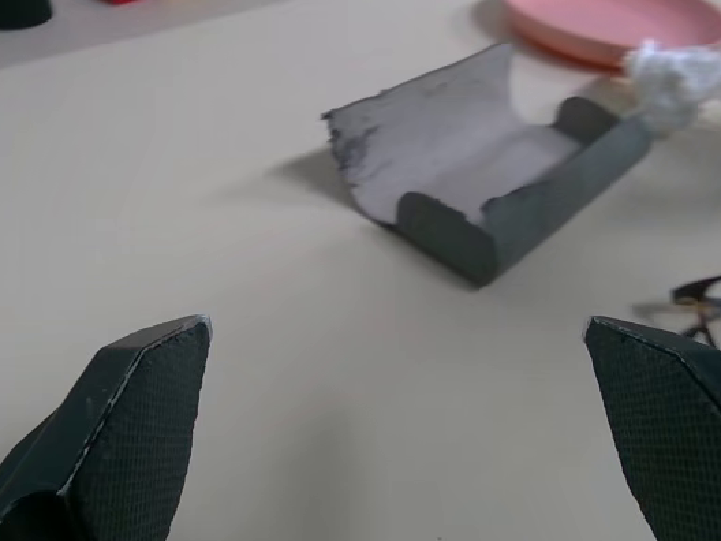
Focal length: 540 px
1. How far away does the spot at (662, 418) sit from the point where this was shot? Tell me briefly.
From the viewpoint of this photo, the spot at (662, 418) is 7.8cm away.
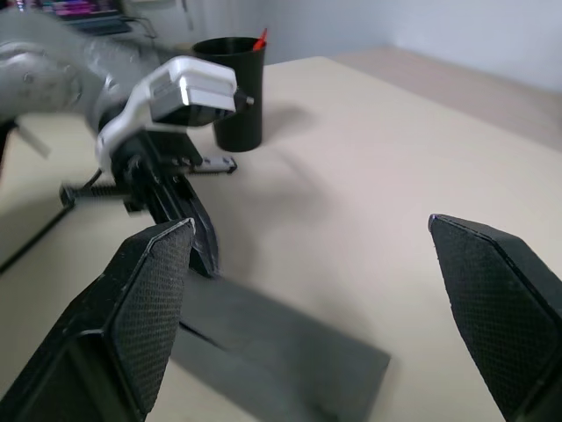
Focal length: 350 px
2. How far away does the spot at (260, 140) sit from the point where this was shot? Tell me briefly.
From the viewpoint of this photo, the spot at (260, 140) is 44.3cm away.
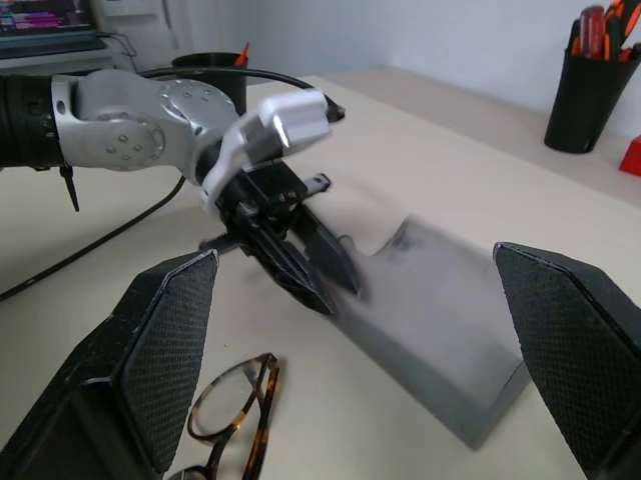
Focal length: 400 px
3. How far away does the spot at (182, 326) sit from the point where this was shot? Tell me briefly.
From the viewpoint of this photo, the spot at (182, 326) is 7.7cm away.
